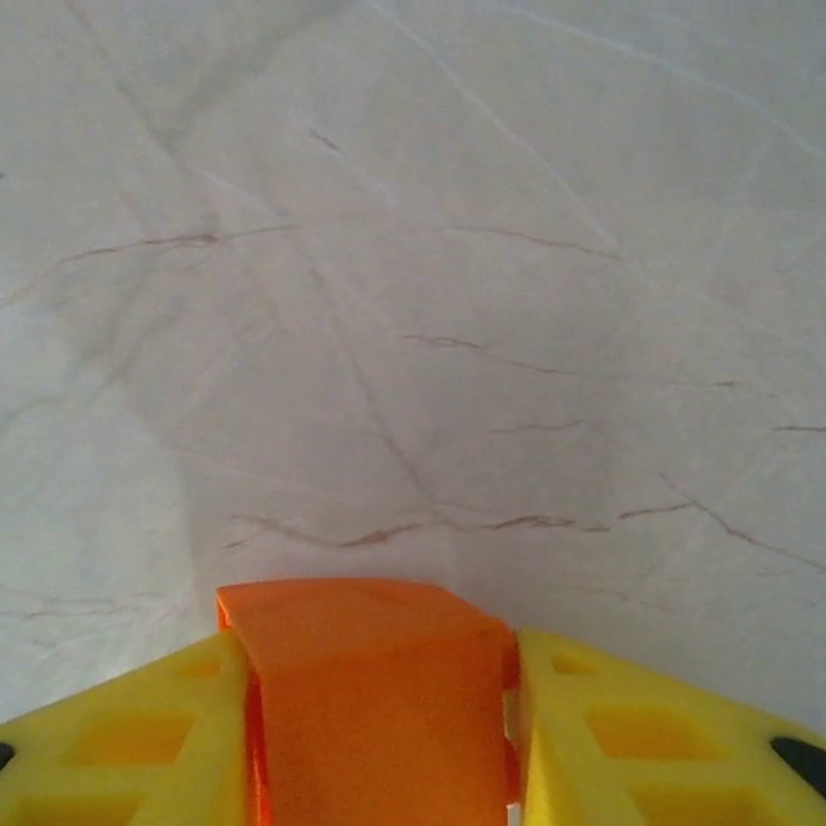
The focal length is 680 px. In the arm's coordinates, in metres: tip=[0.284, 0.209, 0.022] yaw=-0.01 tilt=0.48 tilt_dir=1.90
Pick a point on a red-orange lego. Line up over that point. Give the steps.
Red-orange lego: pixel (367, 689)
Where the gripper would land: (386, 670)
Gap right in the image ≈ 0.000 m
Gap up in the image ≈ 0.003 m
Image right, in the arm's axes = (cos(yaw), sin(yaw)) = (cos(-0.01), sin(-0.01)) = (1.000, -0.010)
Image up, in the arm's axes = (-sin(yaw), cos(yaw)) = (0.010, 1.000)
Move = gap right * image right + gap up * image up = 0.000 * (1.000, -0.010) + 0.003 * (0.010, 1.000) = (0.000, 0.003) m
Target = tip + move = (0.284, 0.209) + (0.000, 0.003) = (0.284, 0.212) m
Distance to move = sqrt(0.000^2 + 0.003^2) = 0.003 m
Lined up before moving (within 0.02 m)? 0.003 < 0.02, so yes
